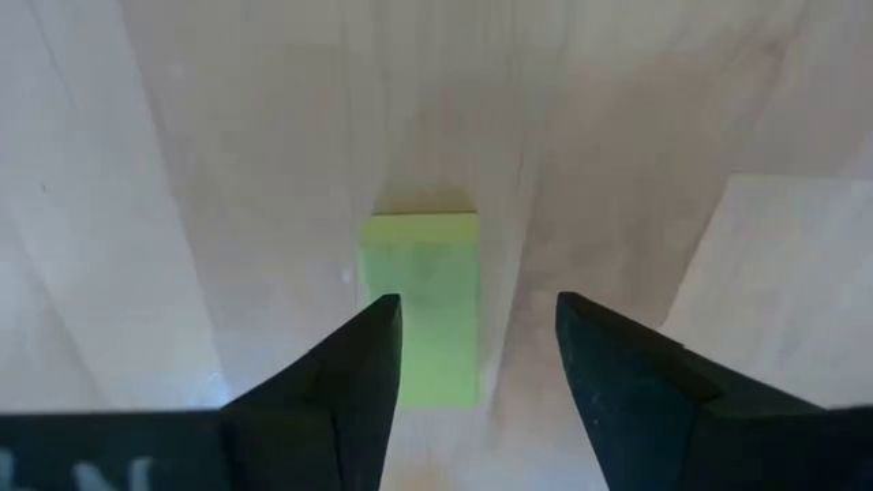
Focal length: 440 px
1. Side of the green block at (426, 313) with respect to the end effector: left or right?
left
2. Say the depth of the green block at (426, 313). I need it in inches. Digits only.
4.4
